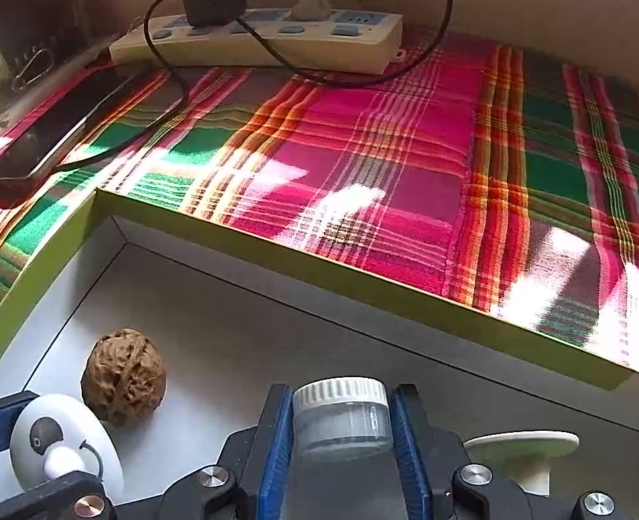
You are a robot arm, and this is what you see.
is the surface at (326, 245) more distant from the lens than the surface at (481, 392)
True or false?
True.

From where this photo was taken, how far away is the surface at (311, 428)? Roughly is fine. Tell me briefly.
Around 10 cm.

Distance of the surface at (581, 173) from the lens? Roughly is fine. Tell me briefly.
Roughly 20 cm from the viewpoint.

Find the depth of the surface at (574, 360). Roughly is fine. Tell me briefly.
10 cm or so.

Quick check: how far is the surface at (326, 245) from the surface at (311, 428)? Roughly is fine. Tell me briefly.
Estimated: 8 cm.

Identify the one closer to the camera: the surface at (353, 166) or the surface at (606, 58). Tell me briefly.
That's the surface at (353, 166).

From the surface at (606, 58), how far is the surface at (481, 392)? Roughly is fine. Tell me briefly.
I get 34 cm.

Please determine how far apart the surface at (581, 173) and the surface at (574, 360) are. Roughly is fine. Tell me briefly.
Close to 15 cm.

